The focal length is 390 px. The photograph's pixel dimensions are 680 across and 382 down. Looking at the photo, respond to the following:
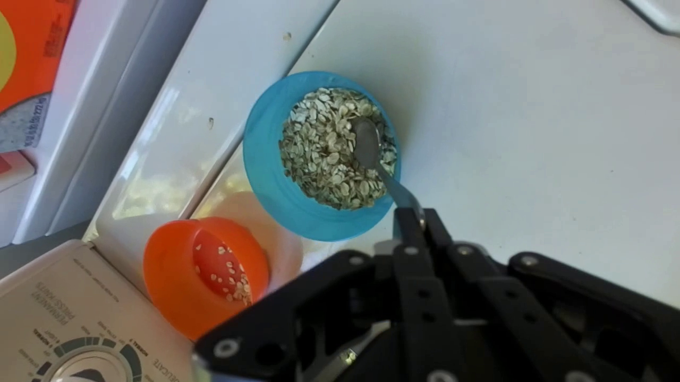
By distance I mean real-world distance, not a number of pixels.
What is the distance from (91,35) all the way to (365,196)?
0.30 metres

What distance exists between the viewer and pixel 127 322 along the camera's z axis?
0.40 meters

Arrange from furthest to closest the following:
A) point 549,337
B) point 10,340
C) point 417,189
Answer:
point 10,340 → point 417,189 → point 549,337

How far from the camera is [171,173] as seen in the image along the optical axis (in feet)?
1.25

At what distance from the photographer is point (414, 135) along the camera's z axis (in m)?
0.29

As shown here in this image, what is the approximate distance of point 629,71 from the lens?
0.24 metres

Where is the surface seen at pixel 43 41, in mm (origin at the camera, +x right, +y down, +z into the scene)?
(-272, -137, 354)

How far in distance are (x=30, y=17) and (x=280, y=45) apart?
0.722 ft

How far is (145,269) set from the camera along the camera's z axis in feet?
1.19

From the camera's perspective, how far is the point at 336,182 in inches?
11.68

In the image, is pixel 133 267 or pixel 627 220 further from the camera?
pixel 133 267

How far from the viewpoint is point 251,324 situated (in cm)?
9.2

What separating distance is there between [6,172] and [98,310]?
18.1 centimetres

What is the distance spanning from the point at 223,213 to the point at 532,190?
26.9 centimetres

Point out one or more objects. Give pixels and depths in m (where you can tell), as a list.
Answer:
- oats (326,159): 0.294 m
- orange bowl (180,297): 0.384 m
- spoon (392,185)
- blue bowl (324,226): 0.307 m

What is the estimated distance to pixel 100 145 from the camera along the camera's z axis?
464 millimetres

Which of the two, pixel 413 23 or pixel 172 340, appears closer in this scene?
pixel 413 23

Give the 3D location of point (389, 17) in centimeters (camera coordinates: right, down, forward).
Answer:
(3.2, -12.3, 27.3)
